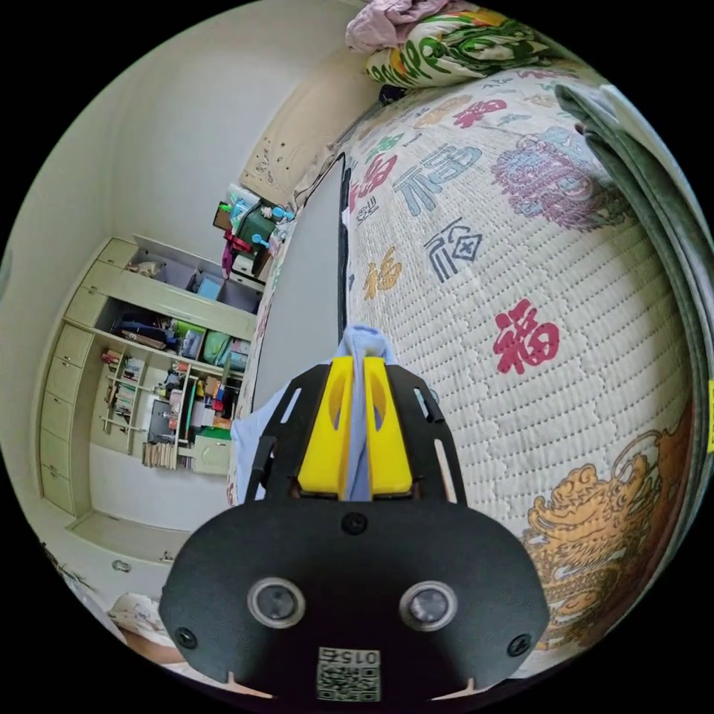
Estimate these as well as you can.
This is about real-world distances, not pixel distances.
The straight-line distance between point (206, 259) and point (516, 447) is 406 cm.
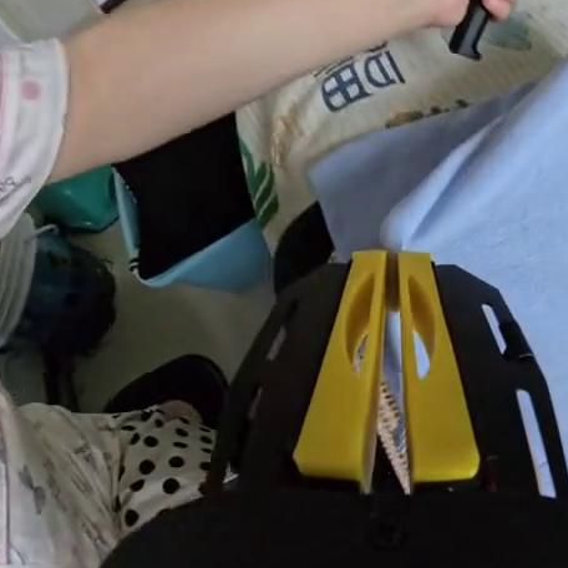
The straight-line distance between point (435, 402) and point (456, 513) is 3 cm.
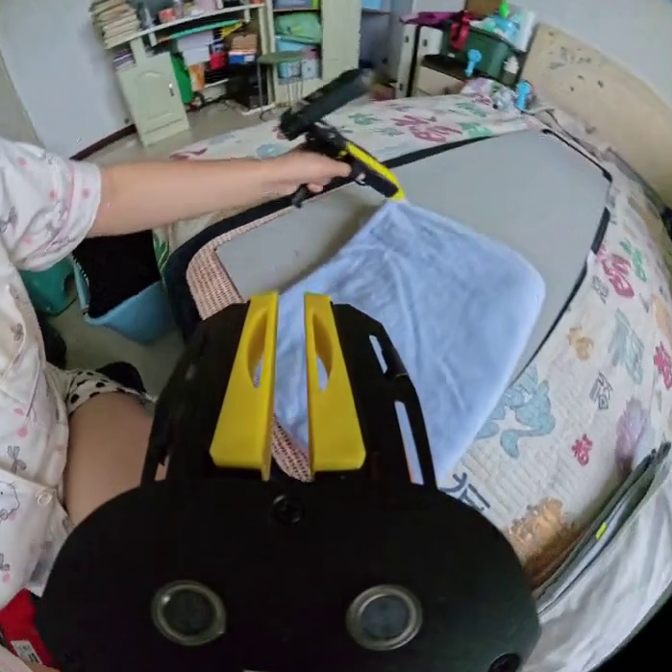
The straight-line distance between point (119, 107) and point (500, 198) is 369 cm.
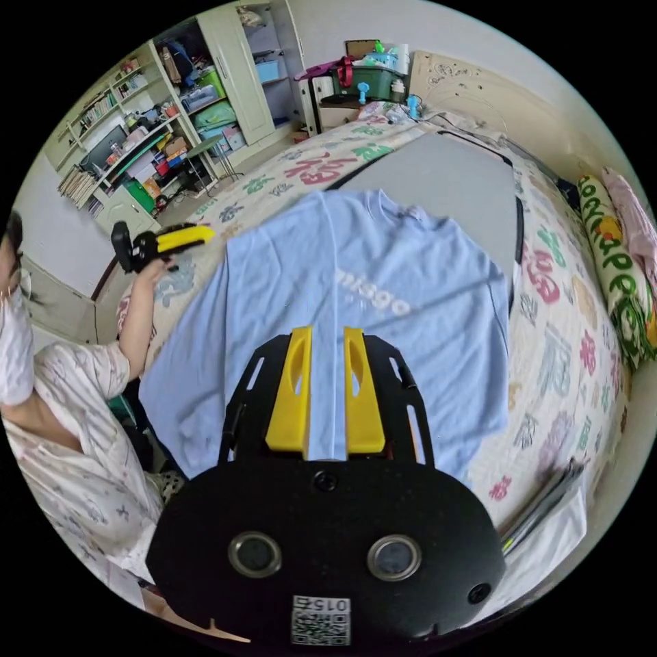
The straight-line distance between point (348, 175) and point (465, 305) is 53 cm.
